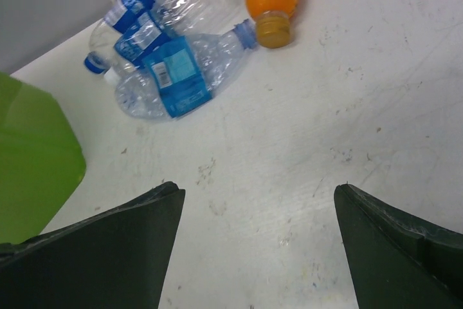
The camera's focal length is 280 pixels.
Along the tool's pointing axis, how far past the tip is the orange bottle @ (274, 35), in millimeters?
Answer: Roughly 223 millimeters ahead of the tips.
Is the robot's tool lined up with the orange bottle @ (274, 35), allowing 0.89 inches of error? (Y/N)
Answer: N
